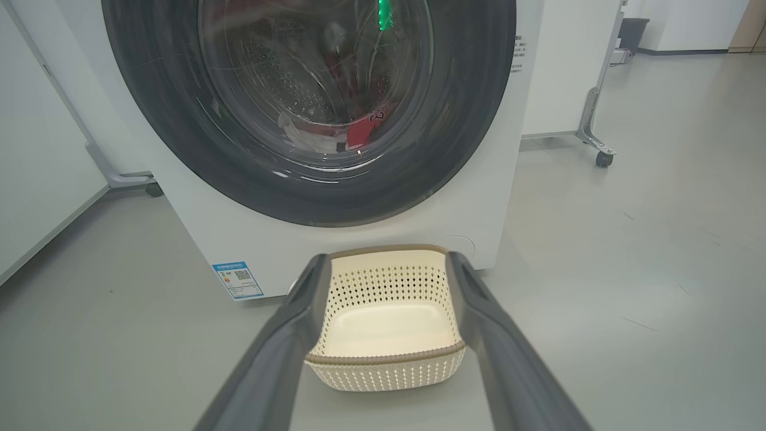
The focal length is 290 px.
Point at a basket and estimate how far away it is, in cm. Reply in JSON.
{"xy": [400, 285], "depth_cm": 60.0}
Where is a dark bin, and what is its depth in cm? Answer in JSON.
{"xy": [634, 24], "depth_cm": 226.6}
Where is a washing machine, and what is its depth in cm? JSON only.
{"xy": [320, 112], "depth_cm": 48.6}
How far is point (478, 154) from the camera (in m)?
0.47
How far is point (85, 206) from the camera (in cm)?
95.7
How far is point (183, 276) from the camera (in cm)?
74.2
